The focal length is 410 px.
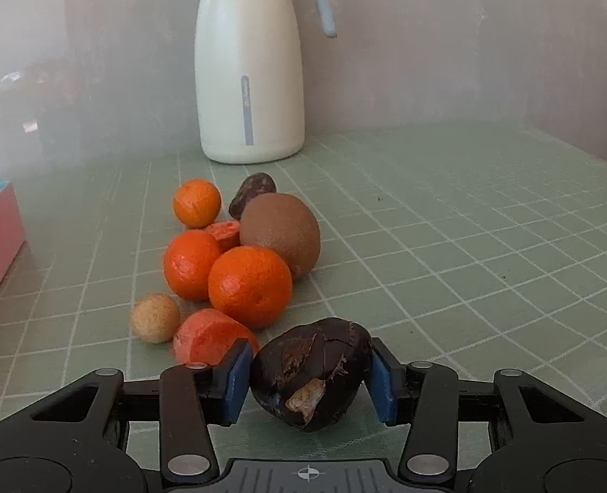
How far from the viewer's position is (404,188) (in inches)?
14.95

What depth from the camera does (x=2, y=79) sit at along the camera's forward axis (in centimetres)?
42.6

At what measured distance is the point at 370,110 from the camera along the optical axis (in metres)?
0.599

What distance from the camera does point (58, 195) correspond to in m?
0.413

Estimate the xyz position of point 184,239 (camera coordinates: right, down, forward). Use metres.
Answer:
(-0.067, -0.004, 0.223)

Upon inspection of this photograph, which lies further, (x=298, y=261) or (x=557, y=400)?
(x=298, y=261)

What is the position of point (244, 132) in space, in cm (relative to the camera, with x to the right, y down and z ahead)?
(-6.6, -12.7, 43.9)

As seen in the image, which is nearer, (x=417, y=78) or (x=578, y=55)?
(x=417, y=78)

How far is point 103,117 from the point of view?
50.0 cm

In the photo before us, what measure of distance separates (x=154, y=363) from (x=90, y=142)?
1.456 feet

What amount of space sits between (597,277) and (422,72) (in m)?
0.475

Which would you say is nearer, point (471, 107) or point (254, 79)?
point (254, 79)

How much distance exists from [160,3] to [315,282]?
0.455 meters

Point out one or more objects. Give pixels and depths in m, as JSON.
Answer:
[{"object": "small tan ball", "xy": [155, 317], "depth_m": 0.189}, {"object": "dark brown cracked chestnut", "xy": [312, 372], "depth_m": 0.128}, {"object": "green checked tablecloth", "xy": [500, 255], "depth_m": 0.264}, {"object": "brown kiwi", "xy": [280, 233], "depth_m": 0.227}]

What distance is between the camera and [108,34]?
1.487ft

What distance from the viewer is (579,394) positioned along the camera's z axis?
0.147m

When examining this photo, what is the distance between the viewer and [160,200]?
1.253 feet

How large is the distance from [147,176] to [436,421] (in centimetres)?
44.7
